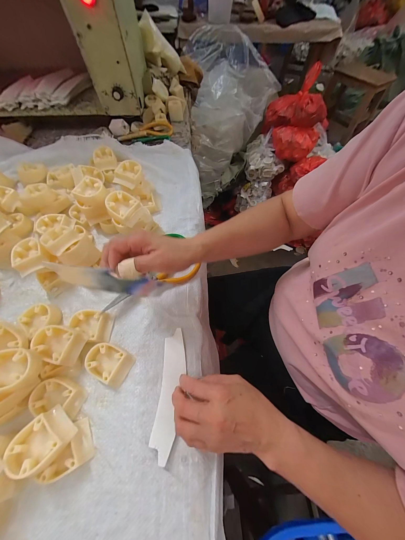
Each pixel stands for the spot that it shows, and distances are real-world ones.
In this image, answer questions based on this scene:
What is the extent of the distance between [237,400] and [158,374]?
12.3 centimetres

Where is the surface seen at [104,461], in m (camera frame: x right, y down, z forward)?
(-0.121, 0.236, 0.250)

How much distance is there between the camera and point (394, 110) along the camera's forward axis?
0.194m

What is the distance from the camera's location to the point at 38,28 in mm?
597

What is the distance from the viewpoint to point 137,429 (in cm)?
26.5

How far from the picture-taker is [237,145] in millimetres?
1088

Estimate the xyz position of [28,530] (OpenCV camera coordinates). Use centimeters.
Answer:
(-19.3, 28.9, 22.4)

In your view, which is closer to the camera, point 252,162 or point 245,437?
point 245,437

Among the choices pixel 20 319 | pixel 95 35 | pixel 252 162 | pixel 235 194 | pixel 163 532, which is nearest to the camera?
pixel 163 532

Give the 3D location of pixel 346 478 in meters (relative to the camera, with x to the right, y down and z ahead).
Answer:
(0.144, 0.209, 0.203)

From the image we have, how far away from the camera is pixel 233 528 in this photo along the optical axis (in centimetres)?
75.7

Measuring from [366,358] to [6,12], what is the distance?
3.659ft

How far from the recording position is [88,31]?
1.369 ft

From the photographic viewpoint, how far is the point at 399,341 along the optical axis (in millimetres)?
179

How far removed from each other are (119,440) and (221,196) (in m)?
1.245

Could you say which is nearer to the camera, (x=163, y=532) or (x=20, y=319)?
(x=163, y=532)

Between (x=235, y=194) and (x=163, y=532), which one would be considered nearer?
(x=163, y=532)

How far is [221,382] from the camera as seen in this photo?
10.19 inches

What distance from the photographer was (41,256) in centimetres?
32.0

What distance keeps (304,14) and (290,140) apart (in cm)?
92.3

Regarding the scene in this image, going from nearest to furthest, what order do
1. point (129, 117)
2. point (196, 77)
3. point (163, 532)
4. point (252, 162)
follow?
point (163, 532) → point (129, 117) → point (196, 77) → point (252, 162)

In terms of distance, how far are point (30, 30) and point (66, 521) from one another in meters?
1.126

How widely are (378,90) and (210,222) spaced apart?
55.79 inches
